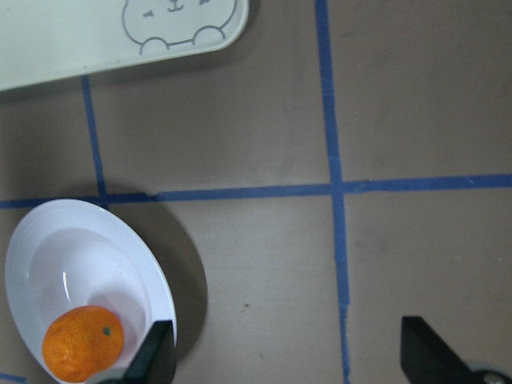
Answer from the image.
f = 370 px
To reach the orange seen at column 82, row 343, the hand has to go left.
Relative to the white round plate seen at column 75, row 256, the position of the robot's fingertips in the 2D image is lower.
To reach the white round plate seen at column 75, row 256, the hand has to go left.
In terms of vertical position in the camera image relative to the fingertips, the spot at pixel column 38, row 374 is further down.
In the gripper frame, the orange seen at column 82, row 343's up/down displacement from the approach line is 4 inches down.
